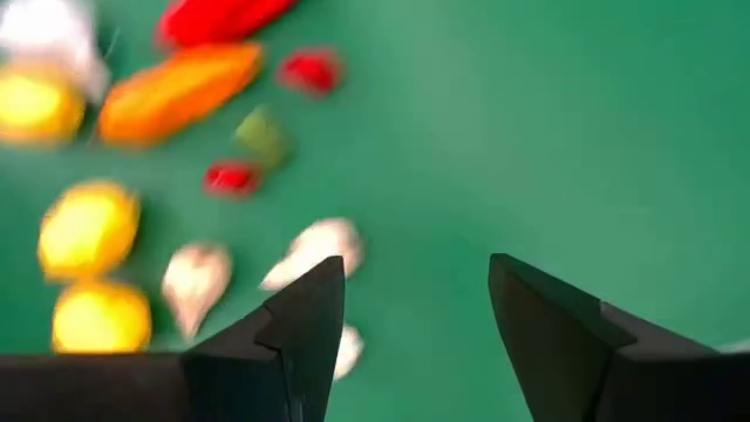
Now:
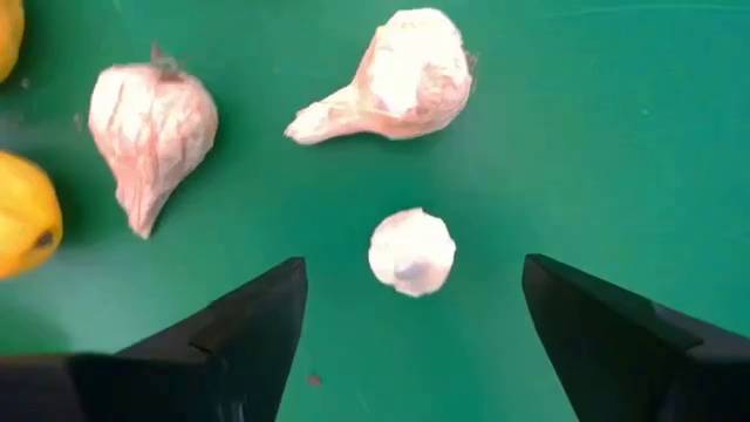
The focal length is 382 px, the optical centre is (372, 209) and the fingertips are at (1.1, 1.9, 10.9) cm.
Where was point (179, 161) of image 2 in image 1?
[205, 302]
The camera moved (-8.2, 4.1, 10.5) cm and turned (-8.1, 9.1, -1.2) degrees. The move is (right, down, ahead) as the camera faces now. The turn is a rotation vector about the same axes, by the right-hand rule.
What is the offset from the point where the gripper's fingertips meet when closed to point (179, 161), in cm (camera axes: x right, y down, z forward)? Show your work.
In image 1: (205, 302)
Lens distortion: small
Without the rotation = (205, 302) rotated by (8.1, -9.1, 1.2) degrees = (130, 247)
Parallax in y = 247 - 161 = 86 px
Pixels from centre = 247 - 209 = 38 px
Depth = (focal length * move down - pixels from centre * move ahead) / parallax = (382 * 4.1 - 38 * 10.5) / 86 = (1566.2 - 399) / 86 = 1167.2 / 86 = 13.6 cm
Right of the camera = (x - centre x) * depth / focal length = (179 - 372) * 13.6 / 382 = -6.9 cm
Down from the camera = (y - centre y) * depth / focal length = (161 - 209) * 13.6 / 382 = -1.7 cm
Offset = (right, down, depth) - fingertips = (-6.9, -1.7, 13.6) - (1.1, 1.9, 10.9) = (-8.0, -3.6, 2.7) cm
Between the fingers? no
